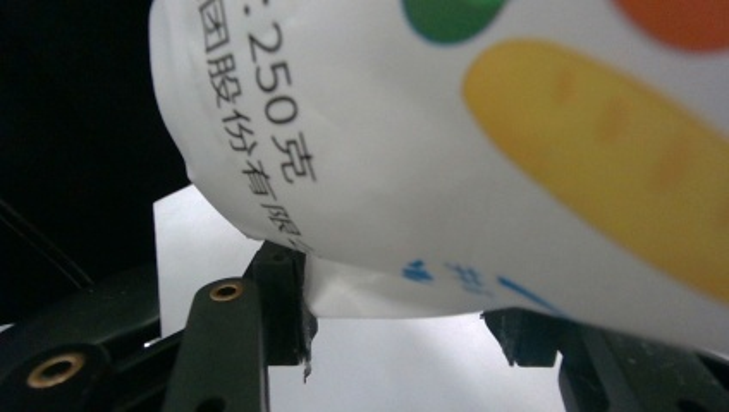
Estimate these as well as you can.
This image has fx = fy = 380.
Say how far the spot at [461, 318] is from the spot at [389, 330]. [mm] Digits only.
34
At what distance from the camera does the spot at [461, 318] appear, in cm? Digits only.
17.3
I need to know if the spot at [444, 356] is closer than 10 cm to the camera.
nope
